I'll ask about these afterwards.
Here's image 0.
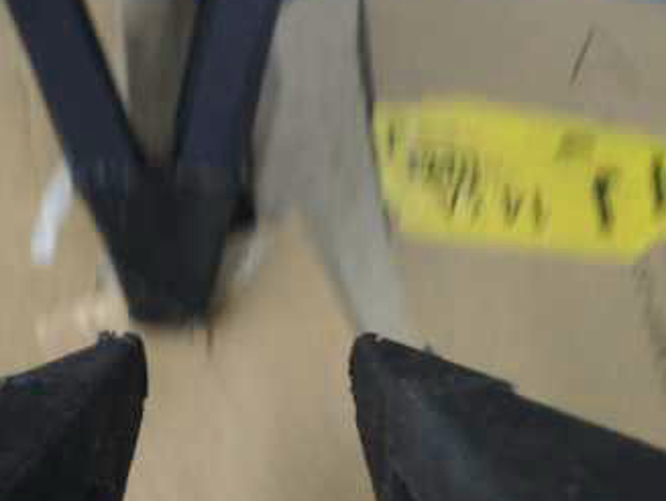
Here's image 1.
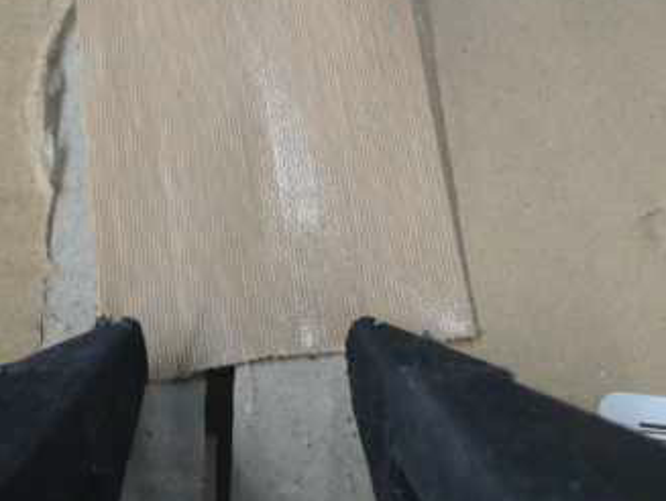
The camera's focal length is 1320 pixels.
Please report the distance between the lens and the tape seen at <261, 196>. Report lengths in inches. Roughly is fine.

approximately 7in

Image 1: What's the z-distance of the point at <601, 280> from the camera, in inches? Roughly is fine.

approximately 7in

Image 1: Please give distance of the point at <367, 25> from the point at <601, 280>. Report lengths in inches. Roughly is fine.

approximately 2in

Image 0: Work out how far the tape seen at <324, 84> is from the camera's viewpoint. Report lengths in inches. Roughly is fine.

approximately 10in

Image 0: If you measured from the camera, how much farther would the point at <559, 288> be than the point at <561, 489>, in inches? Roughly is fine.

approximately 6in

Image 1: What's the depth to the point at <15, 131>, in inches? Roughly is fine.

approximately 7in

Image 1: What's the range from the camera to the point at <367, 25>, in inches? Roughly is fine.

approximately 7in

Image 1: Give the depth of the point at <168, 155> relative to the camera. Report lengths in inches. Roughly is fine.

approximately 7in

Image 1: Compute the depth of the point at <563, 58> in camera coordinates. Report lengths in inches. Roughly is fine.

approximately 7in

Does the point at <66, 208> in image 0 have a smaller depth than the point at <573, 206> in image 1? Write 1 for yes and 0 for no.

0

